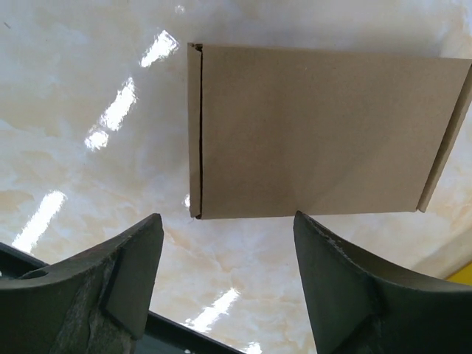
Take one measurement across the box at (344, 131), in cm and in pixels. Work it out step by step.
Actual span ≈ 13.2 cm
Edge pixels: (189, 131), (457, 131)
Apparent span = 457 − 189 = 268 px
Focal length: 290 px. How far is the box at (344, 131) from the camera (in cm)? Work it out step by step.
Depth = focal length × actual span ÷ apparent span = 290 × 13.2 ÷ 268 = 14.3 cm
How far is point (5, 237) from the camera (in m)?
0.17
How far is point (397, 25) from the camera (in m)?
0.14
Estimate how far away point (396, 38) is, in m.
0.14
